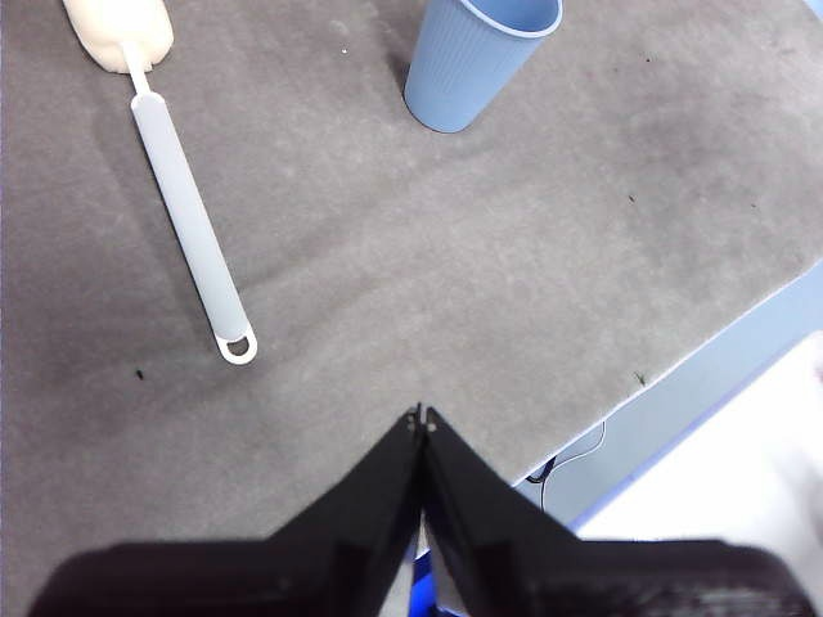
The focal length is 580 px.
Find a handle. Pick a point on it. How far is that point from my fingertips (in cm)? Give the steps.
Where the fingertips would meet: at (421, 427), depth ≈ 13.3 cm
Handle: at (187, 211), depth ≈ 32.2 cm
Forward = object depth − fingertip depth = 32.2 − 13.3 = 18.9 cm
Right of the fingertips ≈ -12.8 cm
Down from the fingertips ≈ -8.1 cm
Distance = √(forward² + right² + down²) = √(18.9² + (-12.8)² + (-8.1)²) = 24.2 cm
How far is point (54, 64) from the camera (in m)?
0.35
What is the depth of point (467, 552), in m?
0.08
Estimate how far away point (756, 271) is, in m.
0.50
